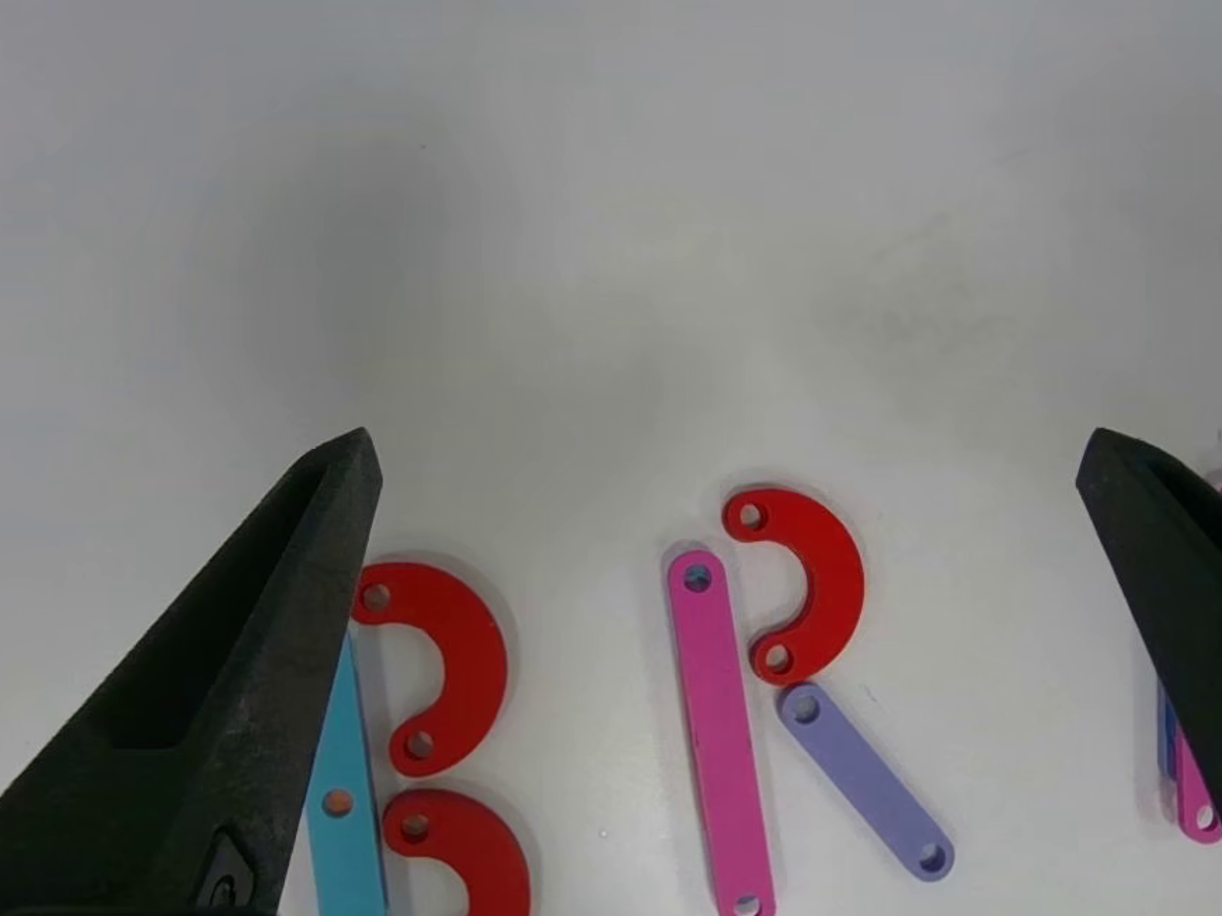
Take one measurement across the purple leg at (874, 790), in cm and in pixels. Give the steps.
Real span ≈ 8.8 cm
Edge pixels: (789, 688), (944, 875)
Span in pixels = √((944 − 789)² + (875 − 688)²) = 243 px
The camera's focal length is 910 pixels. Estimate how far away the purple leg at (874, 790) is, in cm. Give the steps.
Depth = focal length × real span ÷ span in pixels = 910 × 8.8 ÷ 243 = 33.0 cm
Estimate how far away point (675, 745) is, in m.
0.313
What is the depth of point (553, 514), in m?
0.310
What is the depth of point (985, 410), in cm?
33.4
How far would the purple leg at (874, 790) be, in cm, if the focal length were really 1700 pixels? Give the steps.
Depth = focal length × real span ÷ span in pixels = 1700 × 8.8 ÷ 243 = 61.6 cm
